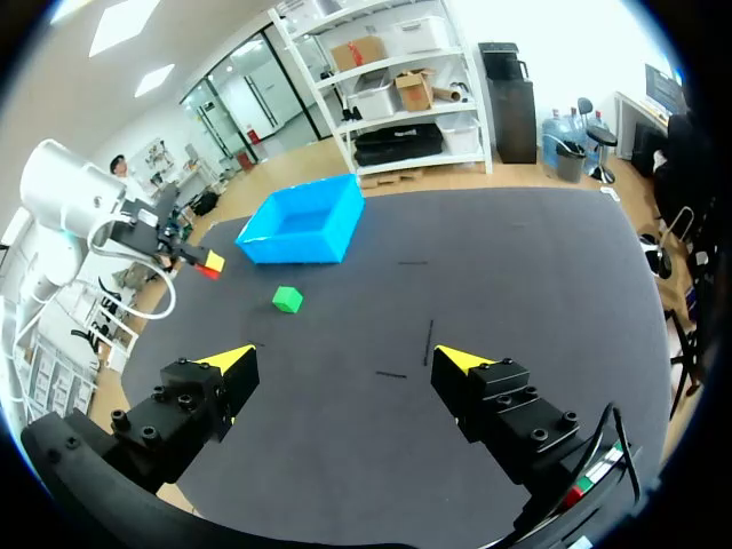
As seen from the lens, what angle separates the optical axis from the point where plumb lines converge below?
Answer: around 43 degrees
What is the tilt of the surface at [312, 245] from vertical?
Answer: around 3 degrees
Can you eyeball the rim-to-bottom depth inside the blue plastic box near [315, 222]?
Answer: around 7 centimetres
